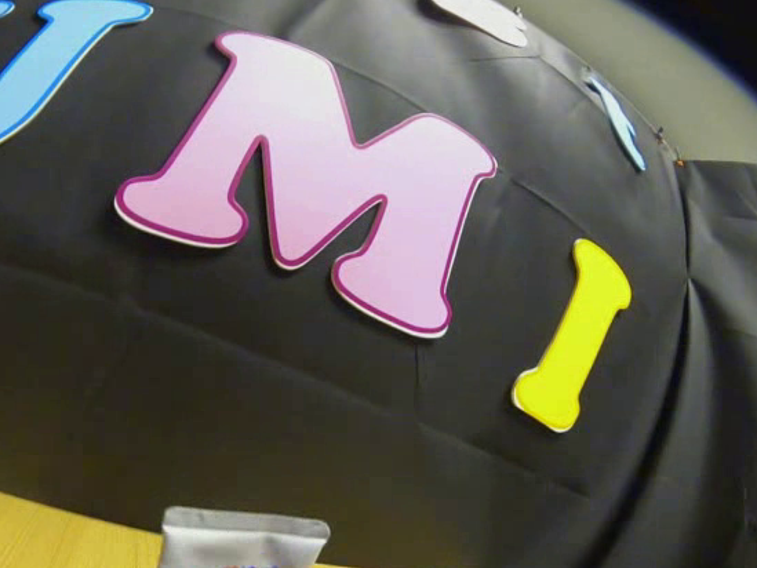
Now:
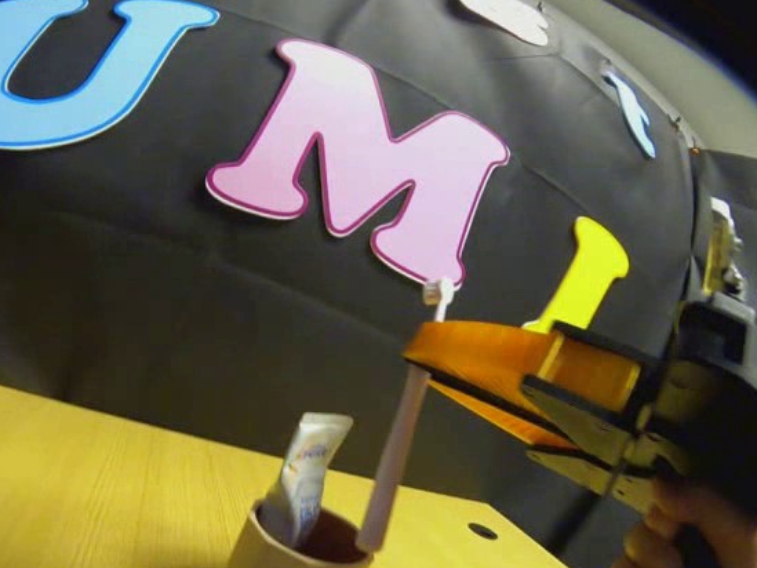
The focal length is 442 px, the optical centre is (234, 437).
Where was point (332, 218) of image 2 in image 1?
[281, 245]
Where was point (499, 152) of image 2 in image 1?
[485, 162]
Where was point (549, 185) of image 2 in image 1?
[541, 202]
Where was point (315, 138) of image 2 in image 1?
[258, 143]
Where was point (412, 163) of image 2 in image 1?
[381, 175]
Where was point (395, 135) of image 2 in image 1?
[359, 141]
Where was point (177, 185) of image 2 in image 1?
[82, 208]
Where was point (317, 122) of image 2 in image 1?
[261, 124]
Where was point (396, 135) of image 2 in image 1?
[361, 141]
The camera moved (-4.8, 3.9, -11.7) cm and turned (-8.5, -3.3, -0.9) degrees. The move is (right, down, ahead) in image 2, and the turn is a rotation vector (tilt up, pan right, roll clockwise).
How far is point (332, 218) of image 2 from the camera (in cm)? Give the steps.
Match in image 1: (281, 245)
Lens distortion: too large to triangulate
Depth by eye ≈ 44.9 cm
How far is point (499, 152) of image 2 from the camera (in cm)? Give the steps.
Match in image 1: (485, 162)
Lens distortion: too large to triangulate
Depth by eye ≈ 39.9 cm
